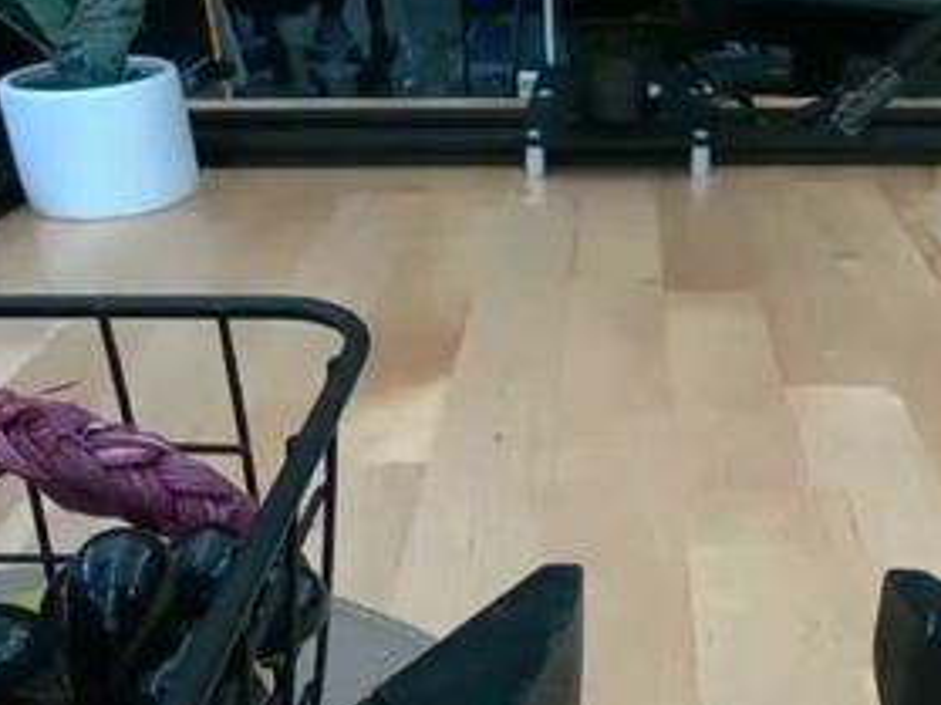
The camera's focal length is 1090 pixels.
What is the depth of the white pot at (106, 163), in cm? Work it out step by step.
Real size ≈ 10.7 cm
Edges: (16, 153), (188, 119)
Size in the image = sqrt((188 - 16)^2 + (153 - 119)^2) = 175 px
Depth = focal length * real size / size in the image = 1090 * 10.7 / 175 = 66.6 cm
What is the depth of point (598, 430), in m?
0.465
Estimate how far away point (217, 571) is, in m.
0.203
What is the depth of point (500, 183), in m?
0.754
